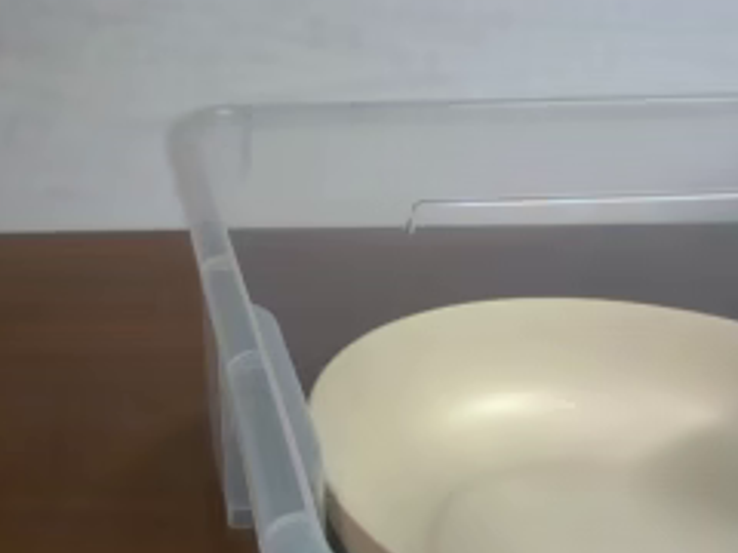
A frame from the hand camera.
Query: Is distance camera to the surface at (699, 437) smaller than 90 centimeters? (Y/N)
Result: Y.
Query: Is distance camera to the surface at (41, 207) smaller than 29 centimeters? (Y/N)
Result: N.
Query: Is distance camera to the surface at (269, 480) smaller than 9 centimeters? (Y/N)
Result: N.
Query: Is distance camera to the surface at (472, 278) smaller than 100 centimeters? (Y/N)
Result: Y.
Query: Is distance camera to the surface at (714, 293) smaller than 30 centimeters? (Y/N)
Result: N.
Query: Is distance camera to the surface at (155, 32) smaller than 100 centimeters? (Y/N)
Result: Y.
